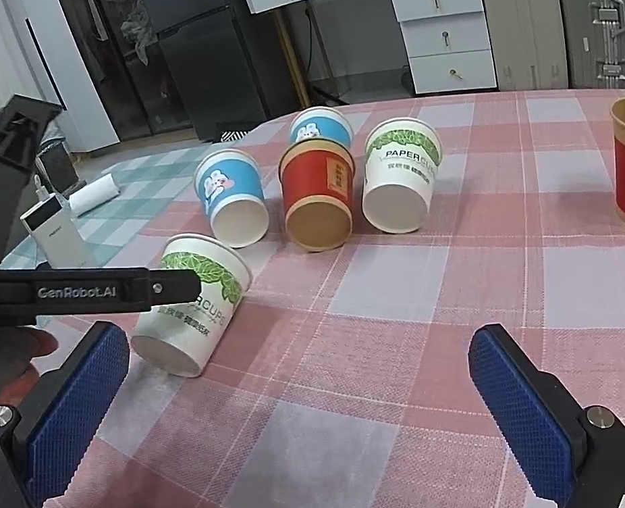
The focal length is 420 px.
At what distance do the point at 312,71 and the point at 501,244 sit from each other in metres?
2.16

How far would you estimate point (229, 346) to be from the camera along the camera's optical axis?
297 mm

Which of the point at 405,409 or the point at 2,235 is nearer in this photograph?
the point at 2,235

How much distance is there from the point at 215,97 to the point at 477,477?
2.13 meters

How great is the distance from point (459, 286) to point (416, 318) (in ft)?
0.13

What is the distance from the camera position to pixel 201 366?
264 mm

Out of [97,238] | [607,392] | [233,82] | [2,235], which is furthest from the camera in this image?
[233,82]

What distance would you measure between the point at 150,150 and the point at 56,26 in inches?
47.22

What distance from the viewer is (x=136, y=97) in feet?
7.76

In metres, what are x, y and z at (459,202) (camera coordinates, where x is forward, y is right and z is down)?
(0.353, 0.132, -0.044)

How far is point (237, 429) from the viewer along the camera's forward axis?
9.31 inches

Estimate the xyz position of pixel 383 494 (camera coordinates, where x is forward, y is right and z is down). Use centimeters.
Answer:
(18.1, 3.6, 12.1)

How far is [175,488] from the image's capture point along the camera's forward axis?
0.21 m

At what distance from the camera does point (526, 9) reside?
1.20 metres

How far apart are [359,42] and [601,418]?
2.29m

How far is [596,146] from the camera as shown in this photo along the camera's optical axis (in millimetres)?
349

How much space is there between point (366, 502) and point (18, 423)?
16.9 centimetres

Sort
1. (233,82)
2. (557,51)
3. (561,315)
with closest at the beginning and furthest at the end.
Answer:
(561,315) → (557,51) → (233,82)

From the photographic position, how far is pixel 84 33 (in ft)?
6.99

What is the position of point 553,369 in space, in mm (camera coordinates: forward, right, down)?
(202, 137, 69)

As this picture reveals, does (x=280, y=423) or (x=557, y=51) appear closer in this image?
(x=280, y=423)

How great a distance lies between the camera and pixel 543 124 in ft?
1.36

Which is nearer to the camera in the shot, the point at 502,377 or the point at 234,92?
the point at 502,377
